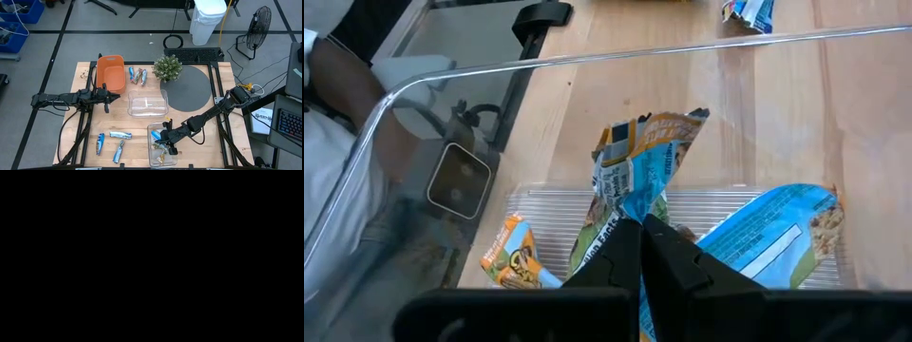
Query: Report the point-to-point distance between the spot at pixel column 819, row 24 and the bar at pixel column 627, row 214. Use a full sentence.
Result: The distance of the spot at pixel column 819, row 24 from the bar at pixel column 627, row 214 is about 22.9 cm.
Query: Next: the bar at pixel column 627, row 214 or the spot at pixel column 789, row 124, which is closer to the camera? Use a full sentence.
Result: In the comparison between the bar at pixel column 627, row 214 and the spot at pixel column 789, row 124, the closer to the camera is the bar at pixel column 627, row 214.
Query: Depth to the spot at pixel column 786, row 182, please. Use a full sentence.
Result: Looking through the camera, the spot at pixel column 786, row 182 is about 18.4 cm away.
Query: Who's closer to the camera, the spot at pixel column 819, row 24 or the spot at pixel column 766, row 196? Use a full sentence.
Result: Of the spot at pixel column 819, row 24 and the spot at pixel column 766, row 196, the camera is closer to the spot at pixel column 766, row 196.
